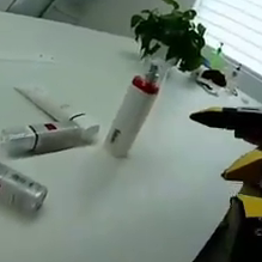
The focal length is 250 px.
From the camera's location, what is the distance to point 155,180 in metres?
0.415

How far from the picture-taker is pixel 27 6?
3.920ft

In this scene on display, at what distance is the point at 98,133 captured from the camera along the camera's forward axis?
464mm

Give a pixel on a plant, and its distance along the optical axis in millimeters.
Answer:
(171, 34), 1027 millimeters

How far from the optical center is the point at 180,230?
0.334m

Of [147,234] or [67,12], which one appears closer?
[147,234]

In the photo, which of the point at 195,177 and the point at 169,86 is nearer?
the point at 195,177

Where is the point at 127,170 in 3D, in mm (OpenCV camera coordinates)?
(-4, 63, 403)

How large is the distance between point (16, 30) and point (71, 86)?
442 mm

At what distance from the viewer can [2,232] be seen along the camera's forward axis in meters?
0.215

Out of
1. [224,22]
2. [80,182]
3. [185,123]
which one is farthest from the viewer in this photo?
[224,22]

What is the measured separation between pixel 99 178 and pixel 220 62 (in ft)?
5.675

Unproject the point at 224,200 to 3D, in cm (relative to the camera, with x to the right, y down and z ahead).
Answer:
(17.9, 13.4, 44.5)

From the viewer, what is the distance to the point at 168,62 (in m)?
1.147

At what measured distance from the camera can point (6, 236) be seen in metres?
0.215

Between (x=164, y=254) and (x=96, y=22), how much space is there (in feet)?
10.839

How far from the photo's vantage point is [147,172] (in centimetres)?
42.4

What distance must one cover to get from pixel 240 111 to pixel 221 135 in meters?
0.438
